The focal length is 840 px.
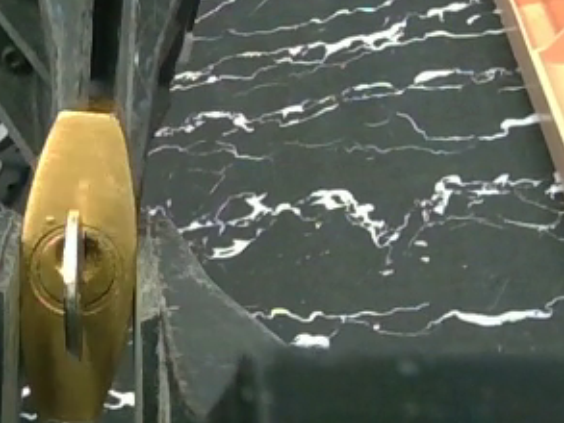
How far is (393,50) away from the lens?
0.641m

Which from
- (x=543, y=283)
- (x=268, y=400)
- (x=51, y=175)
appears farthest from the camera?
(x=543, y=283)

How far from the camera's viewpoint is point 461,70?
0.614 m

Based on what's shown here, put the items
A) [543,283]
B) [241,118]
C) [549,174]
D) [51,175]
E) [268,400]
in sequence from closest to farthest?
[268,400] < [51,175] < [543,283] < [549,174] < [241,118]

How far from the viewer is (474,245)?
525 millimetres

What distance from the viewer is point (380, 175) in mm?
569

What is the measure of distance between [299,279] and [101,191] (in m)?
0.421

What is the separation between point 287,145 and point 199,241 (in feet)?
0.321

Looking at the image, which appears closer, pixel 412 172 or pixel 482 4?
pixel 412 172

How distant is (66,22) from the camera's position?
0.603 ft

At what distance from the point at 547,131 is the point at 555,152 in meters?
0.020

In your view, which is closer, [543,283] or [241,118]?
[543,283]

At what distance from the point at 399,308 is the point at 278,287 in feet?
0.242

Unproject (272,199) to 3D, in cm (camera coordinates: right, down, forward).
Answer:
(-0.8, -0.9, 57.6)

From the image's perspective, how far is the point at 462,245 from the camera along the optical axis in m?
0.527

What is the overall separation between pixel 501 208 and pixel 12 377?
448 millimetres

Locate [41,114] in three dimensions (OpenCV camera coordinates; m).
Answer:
(-0.062, -0.025, 0.209)

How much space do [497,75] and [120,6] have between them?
448 millimetres

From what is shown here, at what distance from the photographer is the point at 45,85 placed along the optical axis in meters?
0.211

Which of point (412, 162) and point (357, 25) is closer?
point (412, 162)

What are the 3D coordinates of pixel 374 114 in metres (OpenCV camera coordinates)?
(0.062, -0.069, 0.604)

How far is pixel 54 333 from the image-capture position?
0.112m

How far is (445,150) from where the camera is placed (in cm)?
57.3
